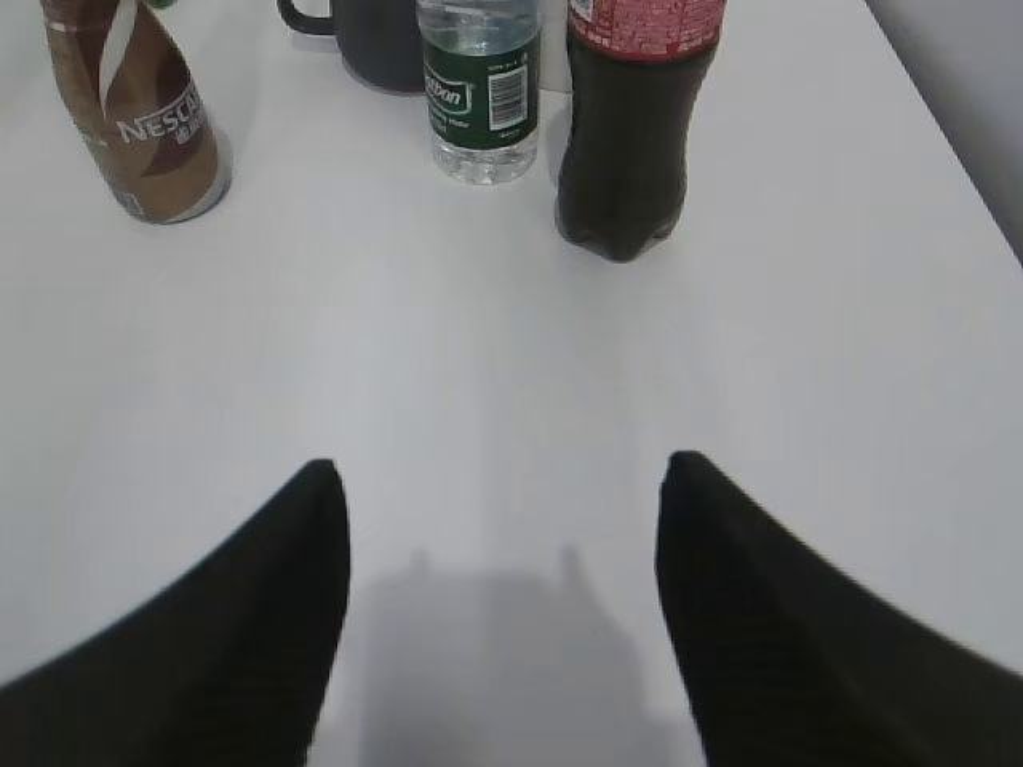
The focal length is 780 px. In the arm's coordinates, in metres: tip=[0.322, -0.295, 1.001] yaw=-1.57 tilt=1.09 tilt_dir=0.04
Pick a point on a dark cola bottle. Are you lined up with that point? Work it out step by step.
Dark cola bottle: at (632, 120)
Where the gripper would land if lowered straight down: (538, 751)
Error right in the image ≈ 0.046 m
Error up in the image ≈ 0.204 m
Image right, in the arm's axes = (cos(yaw), sin(yaw)) = (cos(-1.57), sin(-1.57)) = (0.001, -1.000)
Image up, in the arm's axes = (-sin(yaw), cos(yaw)) = (1.000, 0.001)
Move = error right * image right + error up * image up = 0.046 * (0.001, -1.000) + 0.204 * (1.000, 0.001) = (0.204, -0.046) m
New position = tip + move = (0.322, -0.295) + (0.204, -0.046) = (0.526, -0.341) m
Length of the move = sqrt(0.204^2 + (-0.046)^2) = 0.209 m
Lined up (within 0.02 m)? 0.209 >= 0.02, so no
